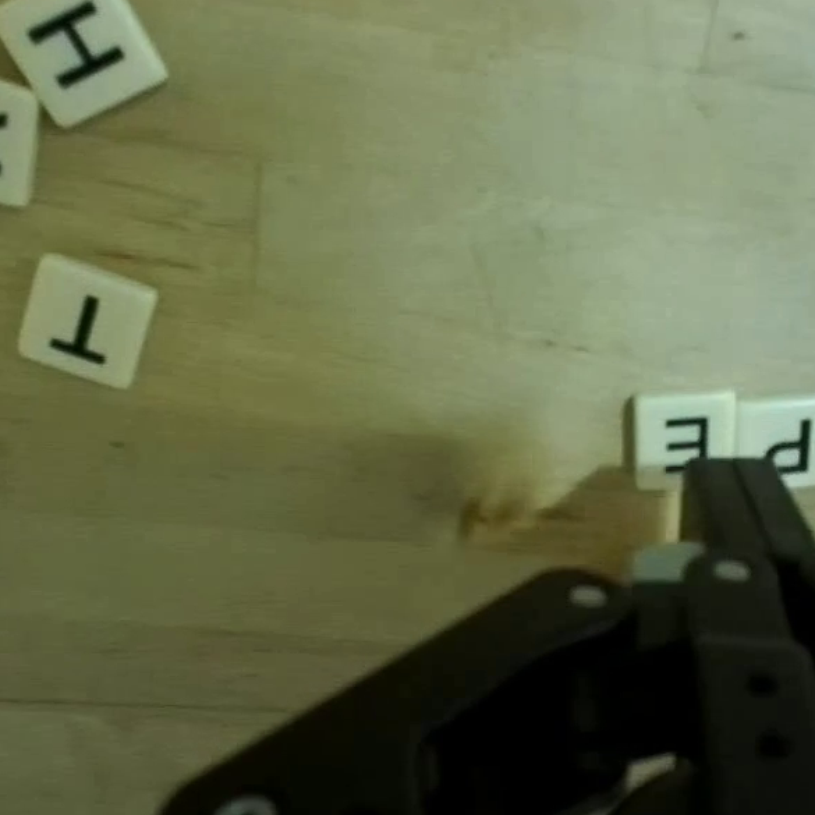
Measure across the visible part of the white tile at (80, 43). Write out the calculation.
Real size ≈ 1.9 cm
Endpoints: (24, 75), (135, 14)
Size in pixels = √((135 - 24)² + (75 - 14)²) = 127 px
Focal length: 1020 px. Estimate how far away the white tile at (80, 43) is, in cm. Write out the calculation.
Distance = focal length · real size / size in pixels = 1020 · 1.9 / 127 = 15.3 cm
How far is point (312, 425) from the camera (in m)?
0.186
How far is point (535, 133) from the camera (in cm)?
16.8
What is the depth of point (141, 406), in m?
0.181
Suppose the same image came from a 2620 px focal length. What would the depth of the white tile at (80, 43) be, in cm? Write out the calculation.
Distance = focal length · real size / size in pixels = 2620 · 1.9 / 127 = 39.2 cm
